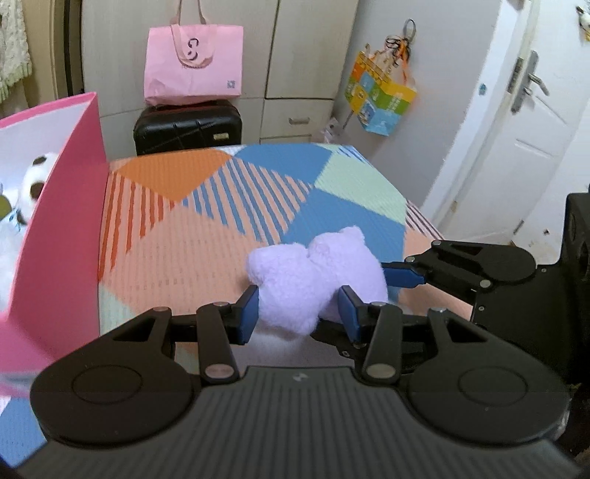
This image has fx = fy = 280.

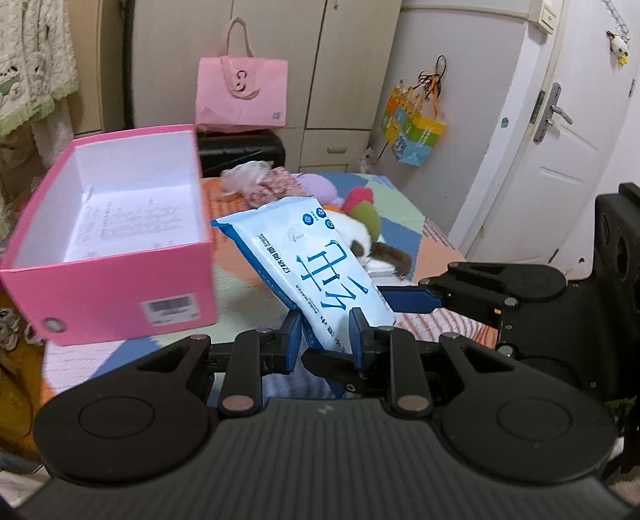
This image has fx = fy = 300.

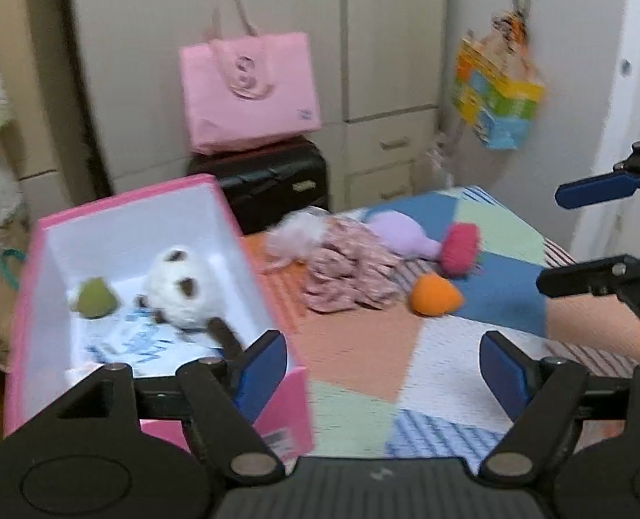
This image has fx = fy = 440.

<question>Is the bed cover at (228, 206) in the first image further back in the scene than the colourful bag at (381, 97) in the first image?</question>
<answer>no</answer>
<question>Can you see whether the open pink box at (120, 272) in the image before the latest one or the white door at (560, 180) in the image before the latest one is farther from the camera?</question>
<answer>the white door</answer>
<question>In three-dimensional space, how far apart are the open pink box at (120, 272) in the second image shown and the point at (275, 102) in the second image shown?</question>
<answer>916 mm</answer>
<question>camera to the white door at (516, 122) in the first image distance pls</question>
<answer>630 mm</answer>
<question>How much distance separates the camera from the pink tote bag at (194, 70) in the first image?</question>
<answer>709 mm</answer>
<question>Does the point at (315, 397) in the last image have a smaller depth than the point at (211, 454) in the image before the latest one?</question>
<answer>no</answer>
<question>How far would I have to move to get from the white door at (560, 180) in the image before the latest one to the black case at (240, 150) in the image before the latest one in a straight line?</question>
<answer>1255 mm</answer>
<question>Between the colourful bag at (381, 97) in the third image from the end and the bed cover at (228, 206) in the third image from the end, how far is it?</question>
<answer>684 mm</answer>
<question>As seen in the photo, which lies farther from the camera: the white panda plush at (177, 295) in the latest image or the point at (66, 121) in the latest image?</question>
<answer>the point at (66, 121) in the latest image</answer>
